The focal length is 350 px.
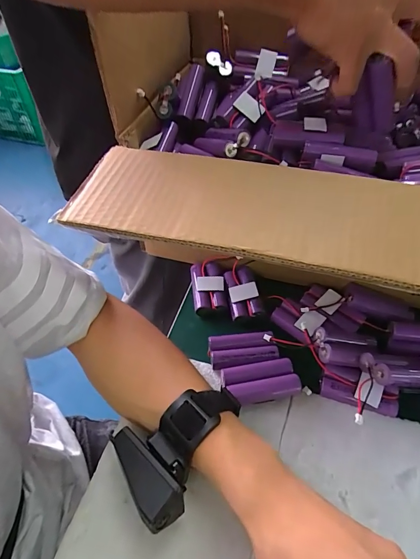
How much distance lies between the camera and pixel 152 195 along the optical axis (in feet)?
1.19

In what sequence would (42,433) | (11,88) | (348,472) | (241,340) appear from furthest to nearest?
1. (11,88)
2. (42,433)
3. (241,340)
4. (348,472)

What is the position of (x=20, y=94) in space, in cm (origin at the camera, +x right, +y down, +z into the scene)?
(-96.3, -94.0, 178.4)

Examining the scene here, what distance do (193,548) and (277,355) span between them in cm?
16.6

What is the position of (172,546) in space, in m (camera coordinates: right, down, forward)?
(-0.027, 0.191, 0.252)

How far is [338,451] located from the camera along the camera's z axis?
0.29 m

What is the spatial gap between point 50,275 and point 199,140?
0.715 feet

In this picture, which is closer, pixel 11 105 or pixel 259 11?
pixel 259 11

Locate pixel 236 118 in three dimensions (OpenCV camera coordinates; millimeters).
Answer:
(28, -171, 373)

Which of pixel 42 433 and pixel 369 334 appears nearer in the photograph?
pixel 369 334

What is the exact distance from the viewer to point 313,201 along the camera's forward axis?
1.049ft

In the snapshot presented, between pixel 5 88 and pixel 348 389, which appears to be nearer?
pixel 348 389

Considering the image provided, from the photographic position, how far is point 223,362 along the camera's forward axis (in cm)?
33.3

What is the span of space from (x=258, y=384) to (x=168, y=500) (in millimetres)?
118

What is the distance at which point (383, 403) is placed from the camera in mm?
311

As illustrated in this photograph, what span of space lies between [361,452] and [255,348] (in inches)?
4.83

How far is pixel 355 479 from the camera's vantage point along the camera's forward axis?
0.28 meters

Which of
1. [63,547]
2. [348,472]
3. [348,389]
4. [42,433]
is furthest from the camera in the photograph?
[42,433]

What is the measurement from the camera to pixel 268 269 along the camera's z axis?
0.40 m

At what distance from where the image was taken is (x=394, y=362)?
0.32 metres

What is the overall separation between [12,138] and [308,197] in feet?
7.29

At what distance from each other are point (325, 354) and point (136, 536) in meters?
0.21

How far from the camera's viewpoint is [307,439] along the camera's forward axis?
0.30 m
